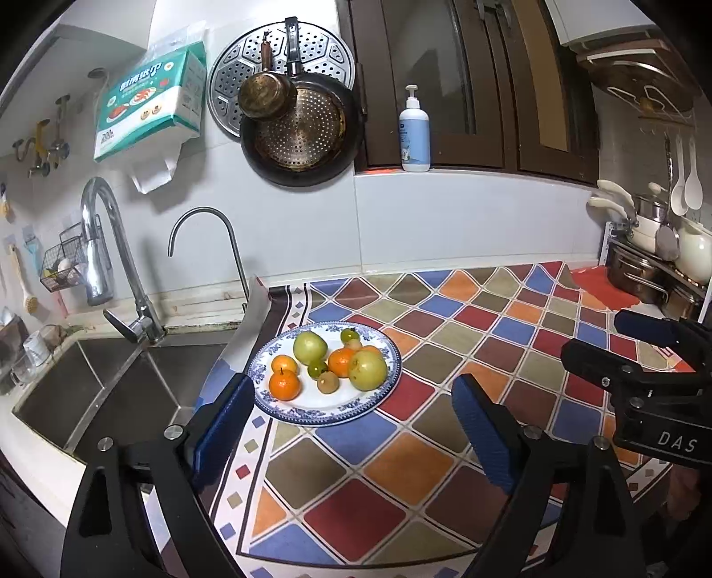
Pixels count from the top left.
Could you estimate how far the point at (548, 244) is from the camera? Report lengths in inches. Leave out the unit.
21.9
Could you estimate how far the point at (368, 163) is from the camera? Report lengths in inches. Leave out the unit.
21.1
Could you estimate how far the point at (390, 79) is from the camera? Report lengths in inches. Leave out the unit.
17.4
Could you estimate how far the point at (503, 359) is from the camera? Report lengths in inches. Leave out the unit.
14.0
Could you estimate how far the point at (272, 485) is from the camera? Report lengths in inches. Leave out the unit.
8.8
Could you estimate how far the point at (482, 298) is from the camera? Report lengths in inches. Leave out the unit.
20.6
